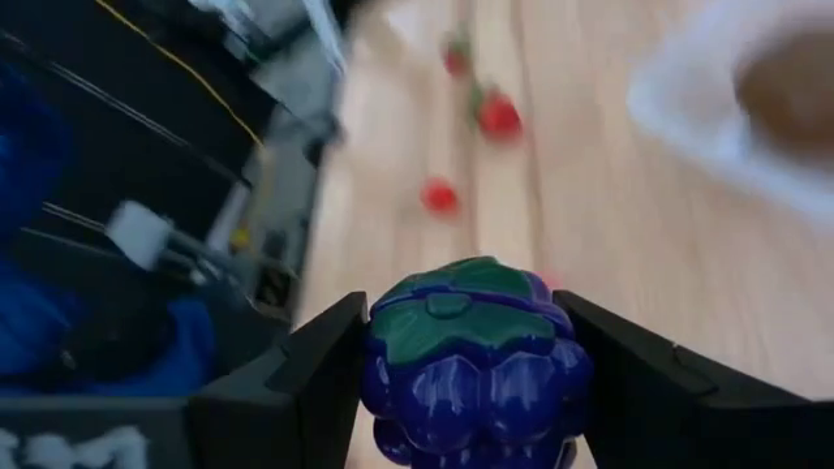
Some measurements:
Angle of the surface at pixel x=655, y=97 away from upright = 89 deg
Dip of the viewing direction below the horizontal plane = 45 deg
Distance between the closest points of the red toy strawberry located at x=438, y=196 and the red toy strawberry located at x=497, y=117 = 45 millimeters
